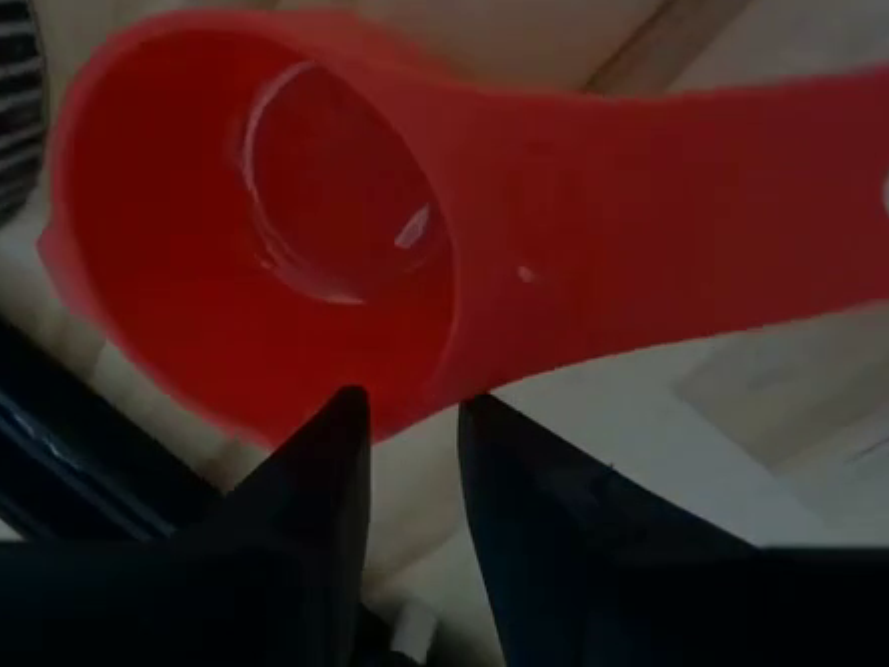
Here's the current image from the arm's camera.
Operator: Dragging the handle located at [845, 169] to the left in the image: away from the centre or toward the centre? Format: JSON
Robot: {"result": "toward the centre"}
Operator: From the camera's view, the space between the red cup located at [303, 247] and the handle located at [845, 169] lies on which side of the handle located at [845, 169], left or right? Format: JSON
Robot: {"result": "left"}
